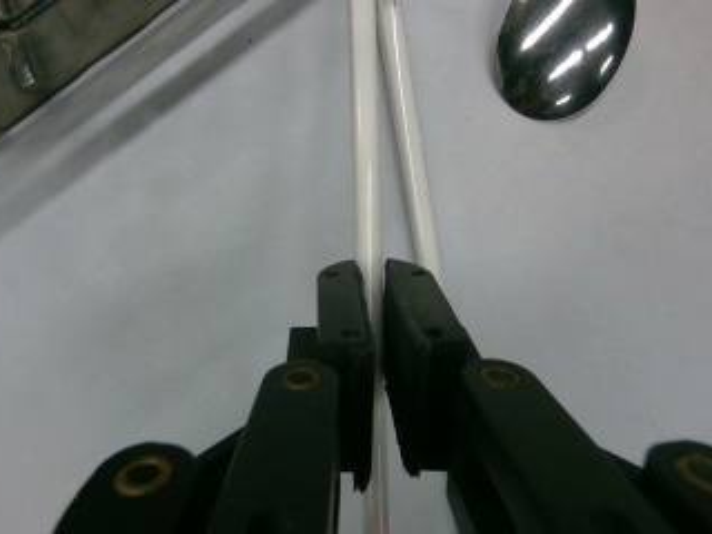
[INFO] distance camera to pixel column 332, row 254: 14.6cm
[INFO] pixel column 150, row 361 camera depth: 13.9cm
[INFO] pixel column 179, row 43 depth estimate: 14.6cm
